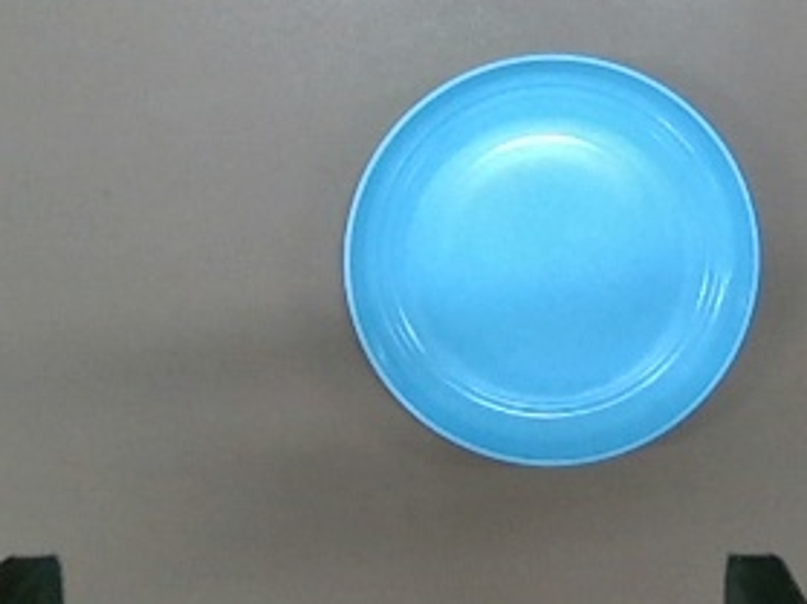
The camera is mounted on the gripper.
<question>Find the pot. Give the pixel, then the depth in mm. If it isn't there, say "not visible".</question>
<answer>not visible</answer>
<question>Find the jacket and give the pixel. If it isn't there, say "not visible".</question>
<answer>not visible</answer>
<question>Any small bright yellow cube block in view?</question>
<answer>no</answer>
